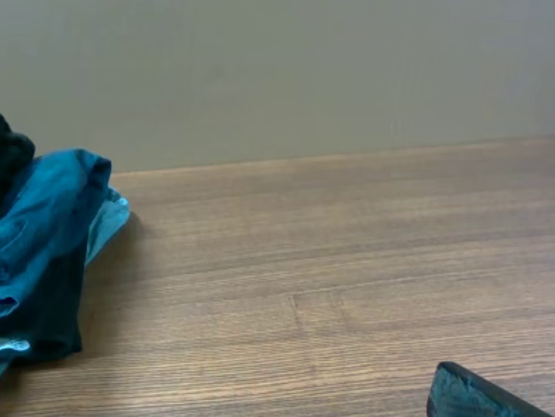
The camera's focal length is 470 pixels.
The distance between the lens and the point at [22, 189] is 32 cm.
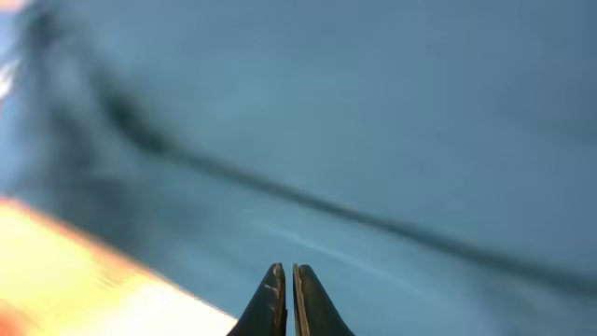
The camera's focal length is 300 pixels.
The distance between the lens and the point at [62, 210] is 33 cm.
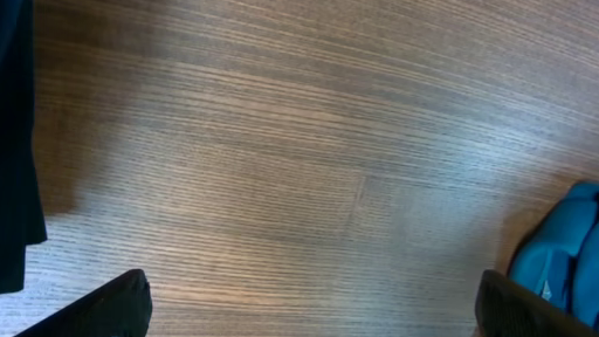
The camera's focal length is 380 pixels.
The distance between the lens and the point at [349, 302] is 26 cm.
